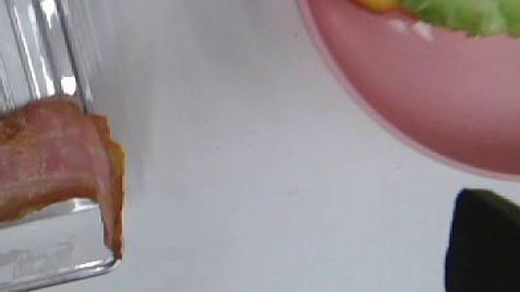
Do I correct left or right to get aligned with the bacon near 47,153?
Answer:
left
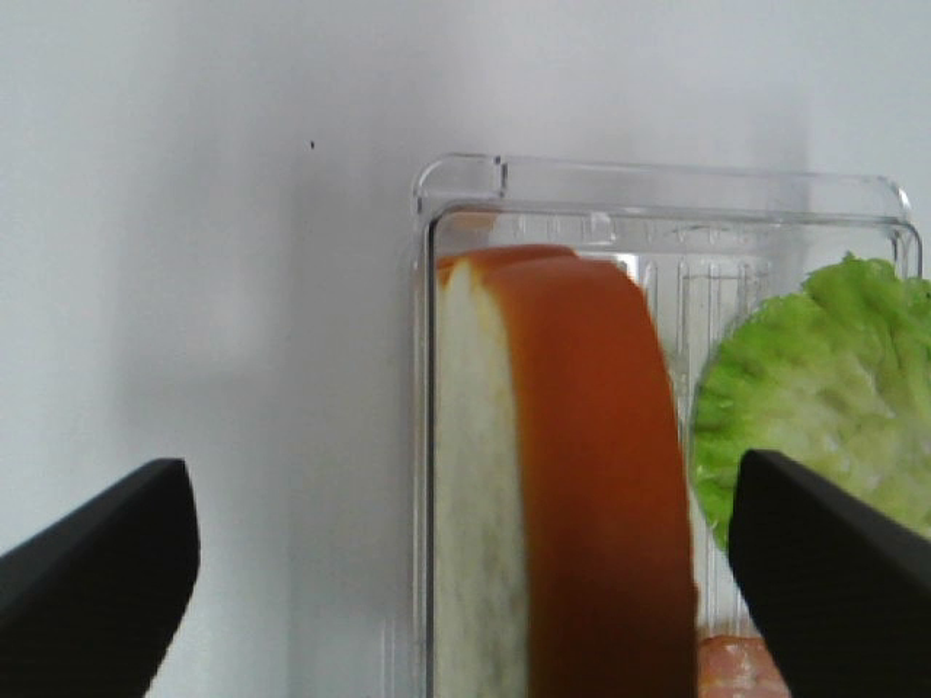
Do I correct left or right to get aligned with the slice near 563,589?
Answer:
right
